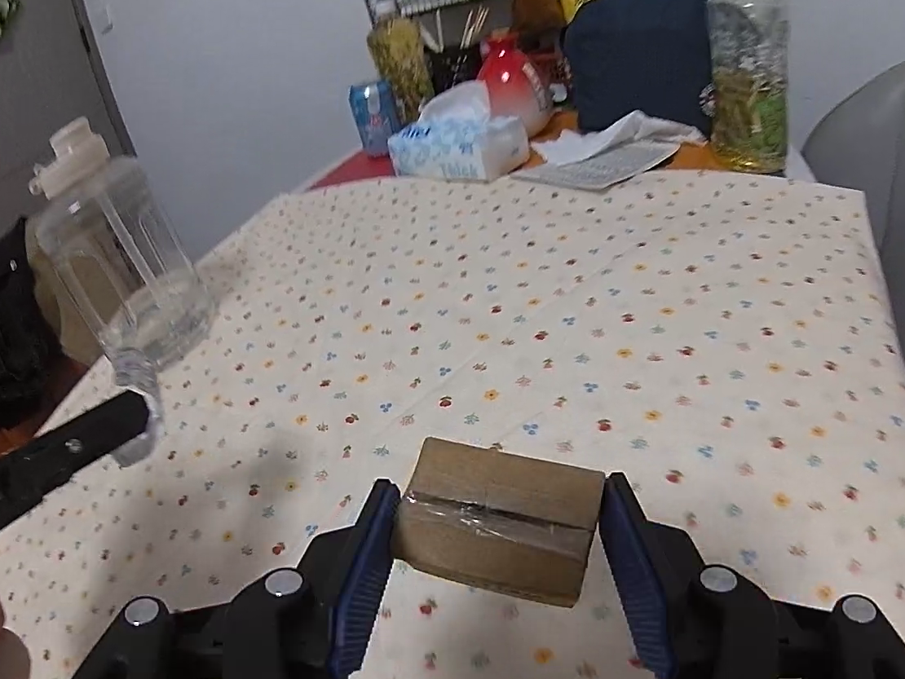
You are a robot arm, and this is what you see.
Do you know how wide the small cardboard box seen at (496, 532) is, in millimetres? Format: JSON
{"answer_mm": 45}
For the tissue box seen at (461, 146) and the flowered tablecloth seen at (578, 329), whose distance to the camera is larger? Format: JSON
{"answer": "tissue box"}
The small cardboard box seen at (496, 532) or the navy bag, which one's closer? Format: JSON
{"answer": "small cardboard box"}
